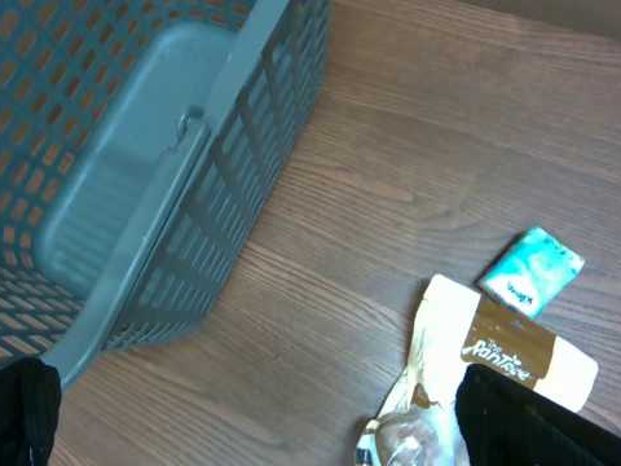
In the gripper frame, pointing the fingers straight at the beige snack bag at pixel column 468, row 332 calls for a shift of 18 cm to the right and 16 cm down.
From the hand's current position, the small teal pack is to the right.
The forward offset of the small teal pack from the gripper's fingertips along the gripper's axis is 26 cm.
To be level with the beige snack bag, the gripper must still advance 21 cm.
